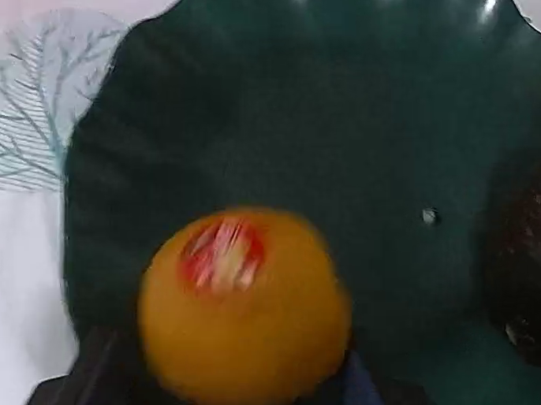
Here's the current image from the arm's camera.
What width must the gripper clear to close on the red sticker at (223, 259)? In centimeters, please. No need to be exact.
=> 2 centimeters or so.
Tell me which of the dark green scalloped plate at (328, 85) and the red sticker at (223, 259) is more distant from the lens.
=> The dark green scalloped plate lies farther out.
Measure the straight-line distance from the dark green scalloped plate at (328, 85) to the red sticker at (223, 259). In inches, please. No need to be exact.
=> ~4 inches
